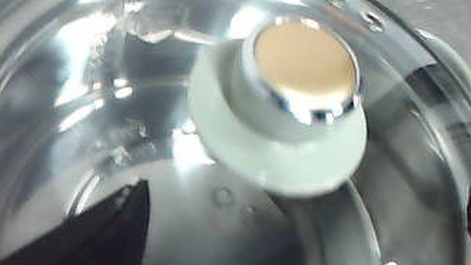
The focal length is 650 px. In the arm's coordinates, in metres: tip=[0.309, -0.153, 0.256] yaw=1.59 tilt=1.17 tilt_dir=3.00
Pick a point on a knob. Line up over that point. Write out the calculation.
Knob: at (288, 98)
Spot straight below the gripper: below the image
Offset right in the image: about 0.009 m
Offset up in the image: about 0.072 m
Image right, in the arm's axes = (cos(yaw), sin(yaw)) = (cos(1.59), sin(1.59)) = (-0.019, 1.000)
Image up, in the arm's axes = (-sin(yaw), cos(yaw)) = (-1.000, -0.019)
Move = offset right * image right + offset up * image up = 0.009 * (-0.019, 1.000) + 0.072 * (-1.000, -0.019) = (-0.072, 0.008) m
New position = tip + move = (0.309, -0.153) + (-0.072, 0.008) = (0.237, -0.145) m
Distance to move = sqrt((-0.072)^2 + 0.008^2) = 0.072 m
Lined up already (within 0.02 m)? 0.072 >= 0.02, so no
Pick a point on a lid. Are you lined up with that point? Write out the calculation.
Lid: at (102, 95)
Spot straight below the gripper: below the image
Offset right in the image: about -0.054 m
Offset up in the image: about 0.141 m
Image right, in the arm's axes = (cos(yaw), sin(yaw)) = (cos(1.59), sin(1.59)) = (-0.019, 1.000)
Image up, in the arm's axes = (-sin(yaw), cos(yaw)) = (-1.000, -0.019)
Move = offset right * image right + offset up * image up = -0.054 * (-0.019, 1.000) + 0.141 * (-1.000, -0.019) = (-0.140, -0.057) m
New position = tip + move = (0.309, -0.153) + (-0.140, -0.057) = (0.169, -0.210) m
Distance to move = sqrt((-0.140)^2 + (-0.057)^2) = 0.151 m
Lined up (within 0.02 m)? 0.151 >= 0.02, so no
